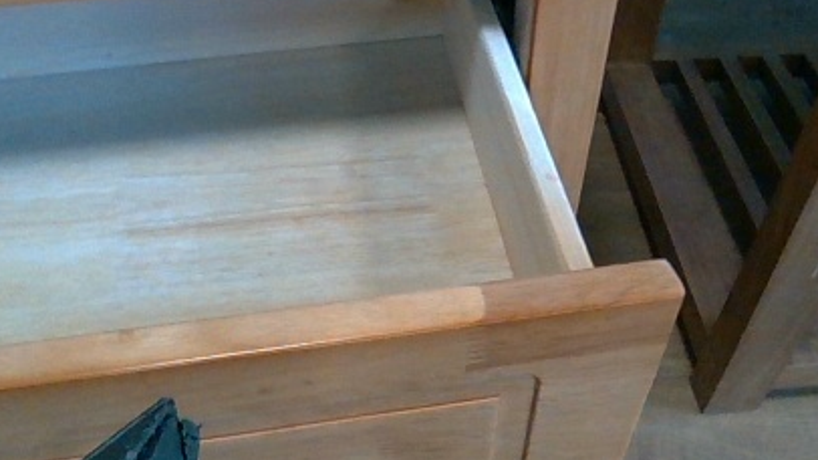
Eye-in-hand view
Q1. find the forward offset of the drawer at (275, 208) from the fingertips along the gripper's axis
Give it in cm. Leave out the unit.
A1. 27.0

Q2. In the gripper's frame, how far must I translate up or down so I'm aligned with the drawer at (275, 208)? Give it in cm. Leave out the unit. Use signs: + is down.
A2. 11.3

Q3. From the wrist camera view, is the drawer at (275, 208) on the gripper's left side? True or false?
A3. True

